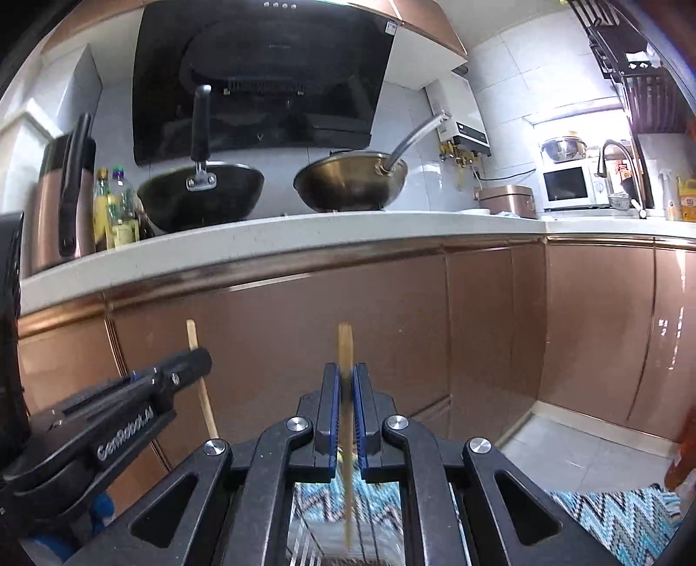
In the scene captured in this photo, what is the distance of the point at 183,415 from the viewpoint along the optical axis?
0.990 ft

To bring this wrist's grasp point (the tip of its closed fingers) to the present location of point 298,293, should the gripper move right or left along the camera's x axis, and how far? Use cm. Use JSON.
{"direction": "left", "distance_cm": 6.3}

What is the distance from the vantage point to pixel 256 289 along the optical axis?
1.102 feet

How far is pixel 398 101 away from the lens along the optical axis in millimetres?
1074

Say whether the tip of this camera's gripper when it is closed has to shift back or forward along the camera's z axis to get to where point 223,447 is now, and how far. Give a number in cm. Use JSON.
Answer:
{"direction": "back", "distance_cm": 6.4}

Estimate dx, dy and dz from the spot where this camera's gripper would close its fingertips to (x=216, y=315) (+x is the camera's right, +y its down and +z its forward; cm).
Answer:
(-16.3, -2.0, 18.6)

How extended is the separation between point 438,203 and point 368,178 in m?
0.769

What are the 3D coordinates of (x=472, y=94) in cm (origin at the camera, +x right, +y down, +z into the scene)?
(78.1, -127.0, 111.7)

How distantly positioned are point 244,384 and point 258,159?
815mm

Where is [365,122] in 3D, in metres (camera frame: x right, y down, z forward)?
(0.085, -0.708, 0.876)

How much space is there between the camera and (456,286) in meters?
0.509

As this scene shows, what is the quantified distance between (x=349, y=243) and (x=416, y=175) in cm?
98.0

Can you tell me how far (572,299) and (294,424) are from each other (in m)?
1.013

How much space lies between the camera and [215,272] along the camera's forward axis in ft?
1.010

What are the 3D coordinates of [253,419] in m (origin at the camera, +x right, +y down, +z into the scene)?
(-0.131, 0.169, 0.349)

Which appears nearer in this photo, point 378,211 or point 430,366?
point 378,211

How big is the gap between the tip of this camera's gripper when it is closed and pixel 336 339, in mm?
268

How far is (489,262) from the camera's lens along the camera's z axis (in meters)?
0.561

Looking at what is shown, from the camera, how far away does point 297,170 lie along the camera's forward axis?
0.898 m

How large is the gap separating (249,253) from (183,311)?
4.46 inches

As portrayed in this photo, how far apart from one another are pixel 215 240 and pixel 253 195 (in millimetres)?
311

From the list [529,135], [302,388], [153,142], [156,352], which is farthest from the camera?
[529,135]

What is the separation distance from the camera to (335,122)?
0.840m

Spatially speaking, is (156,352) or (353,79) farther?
(353,79)

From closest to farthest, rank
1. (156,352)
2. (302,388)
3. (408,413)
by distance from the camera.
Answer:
1. (156,352)
2. (302,388)
3. (408,413)

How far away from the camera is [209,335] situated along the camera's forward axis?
1.025 feet

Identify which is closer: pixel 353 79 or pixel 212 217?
pixel 212 217
